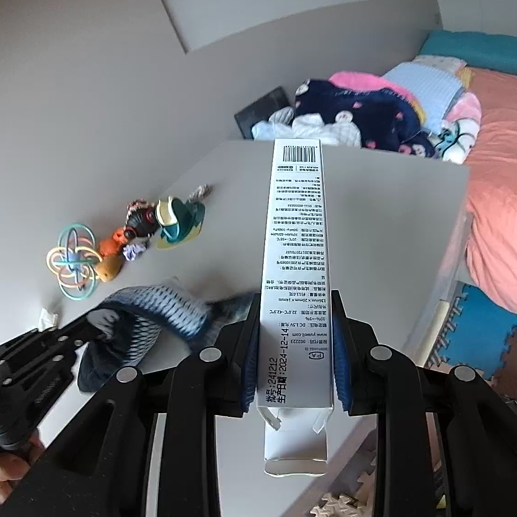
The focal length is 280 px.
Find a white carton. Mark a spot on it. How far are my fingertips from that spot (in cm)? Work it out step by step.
Where the fingertips would meet: pixel (297, 309), depth ≈ 12.9 cm
White carton: pixel (294, 341), depth ≈ 9.6 cm
Forward = object depth - fingertip depth = 9.6 - 12.9 = -3.3 cm
Right of the fingertips ≈ -0.1 cm
Down from the fingertips ≈ 0.3 cm
Distance = √(forward² + right² + down²) = √((-3.3)² + (-0.1)² + 0.3²) = 3.3 cm
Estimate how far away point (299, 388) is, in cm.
8.7
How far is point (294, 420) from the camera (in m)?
0.08
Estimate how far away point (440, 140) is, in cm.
66.3
